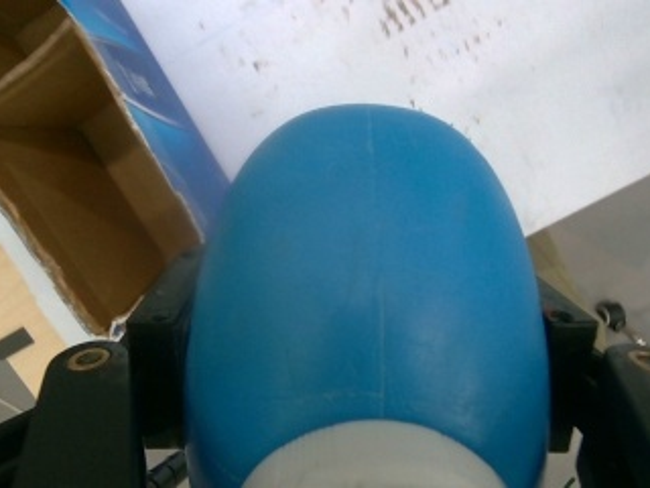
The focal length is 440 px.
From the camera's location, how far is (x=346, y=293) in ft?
0.219

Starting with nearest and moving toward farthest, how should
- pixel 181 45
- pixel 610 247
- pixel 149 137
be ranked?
pixel 149 137 → pixel 181 45 → pixel 610 247

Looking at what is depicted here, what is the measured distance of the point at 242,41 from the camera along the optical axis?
1.296 ft

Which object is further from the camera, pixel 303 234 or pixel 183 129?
pixel 183 129

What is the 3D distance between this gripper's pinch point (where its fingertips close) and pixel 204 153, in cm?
30.2

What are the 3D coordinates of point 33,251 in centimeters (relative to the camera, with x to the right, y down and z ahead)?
(-18.0, 0.4, 25.9)

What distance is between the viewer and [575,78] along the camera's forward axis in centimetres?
41.7

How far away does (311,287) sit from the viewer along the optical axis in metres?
0.067

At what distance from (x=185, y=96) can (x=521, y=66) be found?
30.8 centimetres

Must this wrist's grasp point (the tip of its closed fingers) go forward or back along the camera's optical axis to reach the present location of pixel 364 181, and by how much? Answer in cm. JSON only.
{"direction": "back", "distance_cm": 3.8}

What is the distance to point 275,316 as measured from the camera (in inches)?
2.63

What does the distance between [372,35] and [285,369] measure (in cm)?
39.6

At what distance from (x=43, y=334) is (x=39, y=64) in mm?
331

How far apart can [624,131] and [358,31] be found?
0.875 ft

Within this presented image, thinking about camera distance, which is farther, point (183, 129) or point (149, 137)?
point (183, 129)

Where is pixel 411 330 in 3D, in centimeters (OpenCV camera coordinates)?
(1.2, 1.2, 6.5)

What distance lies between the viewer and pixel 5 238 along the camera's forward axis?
1.387ft

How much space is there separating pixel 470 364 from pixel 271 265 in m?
0.033

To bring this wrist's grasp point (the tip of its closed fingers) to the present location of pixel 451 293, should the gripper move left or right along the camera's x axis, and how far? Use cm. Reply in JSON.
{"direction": "right", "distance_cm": 1.7}

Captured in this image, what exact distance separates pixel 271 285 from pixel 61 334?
0.474 meters

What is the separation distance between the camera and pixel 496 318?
0.229 ft

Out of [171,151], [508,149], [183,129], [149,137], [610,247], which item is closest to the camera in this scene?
[149,137]

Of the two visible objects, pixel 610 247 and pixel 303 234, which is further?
pixel 610 247

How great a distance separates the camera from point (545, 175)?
0.434 meters

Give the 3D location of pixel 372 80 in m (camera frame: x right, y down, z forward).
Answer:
(0.043, -0.150, 0.407)

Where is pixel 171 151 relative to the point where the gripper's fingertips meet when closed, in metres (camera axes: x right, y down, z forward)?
(-0.104, -0.069, 0.174)

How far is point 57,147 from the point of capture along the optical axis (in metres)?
0.342
